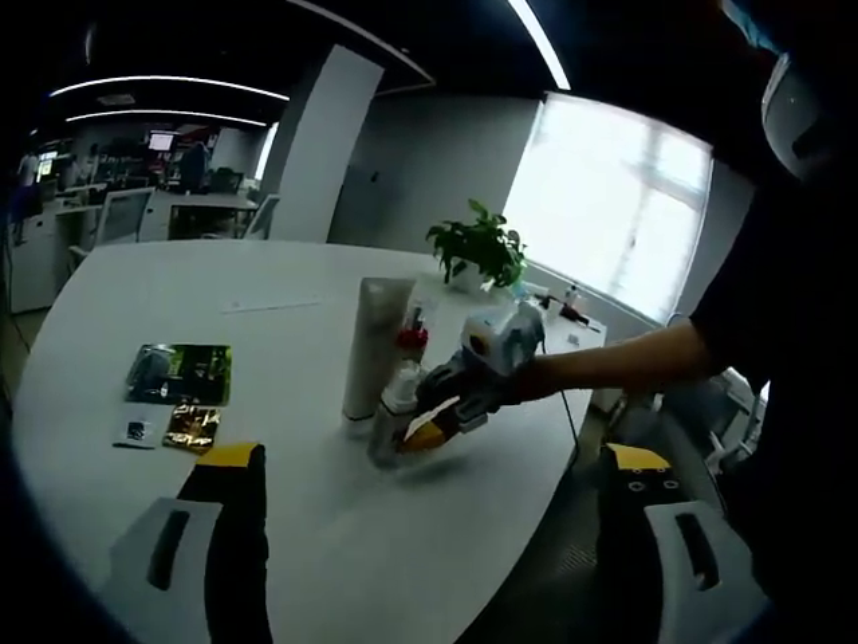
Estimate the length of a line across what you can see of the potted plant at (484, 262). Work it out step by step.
Actual size ≈ 32.7 cm
Opposite edges: (457, 221), (502, 288)
Apparent size = √((502 - 457)² + (288 - 221)²) = 81 px
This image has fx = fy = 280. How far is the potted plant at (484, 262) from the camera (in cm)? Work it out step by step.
Distance from the camera = focal length × actual size / apparent size = 280 × 32.7 / 81 = 113.0 cm
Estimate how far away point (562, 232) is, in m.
2.23
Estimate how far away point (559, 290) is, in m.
2.26
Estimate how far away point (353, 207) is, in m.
3.57
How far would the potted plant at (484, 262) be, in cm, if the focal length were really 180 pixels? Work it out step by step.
Distance from the camera = focal length × actual size / apparent size = 180 × 32.7 / 81 = 72.7 cm
